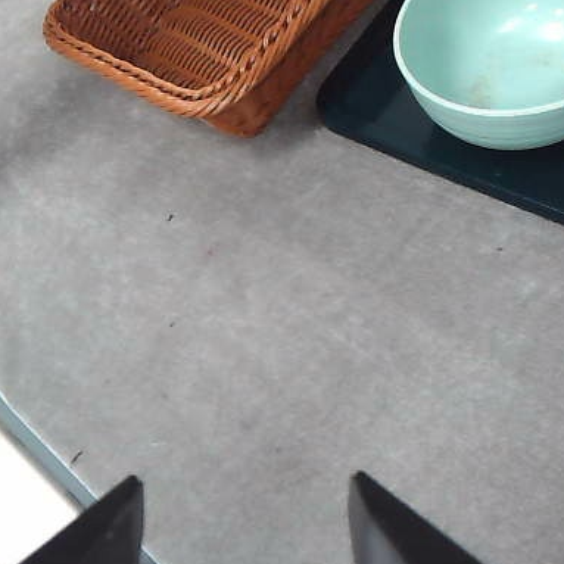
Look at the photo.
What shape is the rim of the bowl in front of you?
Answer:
The rim of the bowl is round.
Would lining up on the bowl at pixel (530, 58) mean heading right?
Answer:
yep
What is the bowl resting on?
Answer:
The bowl is resting on a dark tray.
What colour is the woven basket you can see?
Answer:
The woven basket is orange-brown.
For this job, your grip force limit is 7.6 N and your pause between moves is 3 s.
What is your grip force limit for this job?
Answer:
My grip force limit for this job is 7.6 N.
Distance the end effector must still advance to draw even with the bowl at pixel (530, 58)? Give it in m. A rough figure will do.
Answer:
around 0.29m
